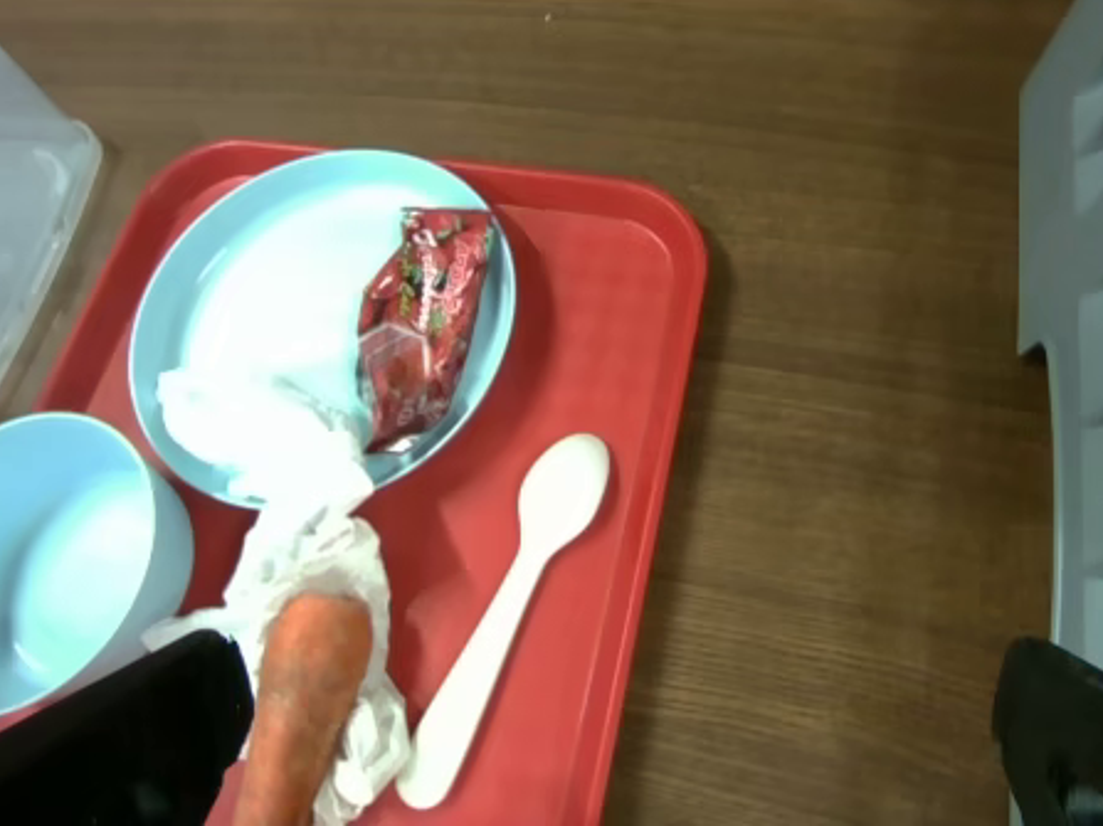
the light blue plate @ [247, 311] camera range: 39.2 cm
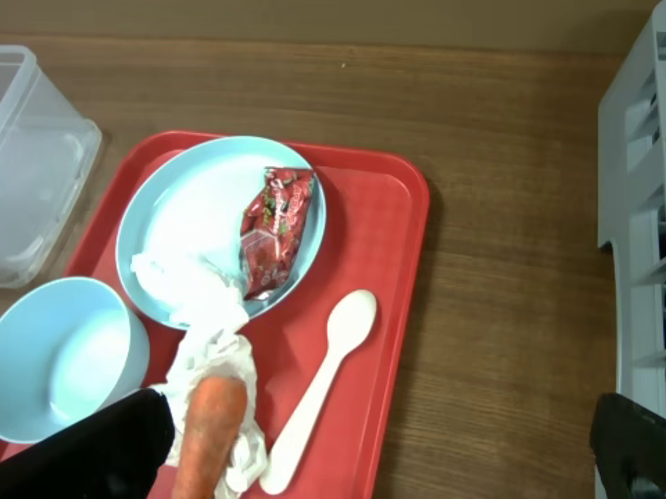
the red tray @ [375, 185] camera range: 40.1 cm
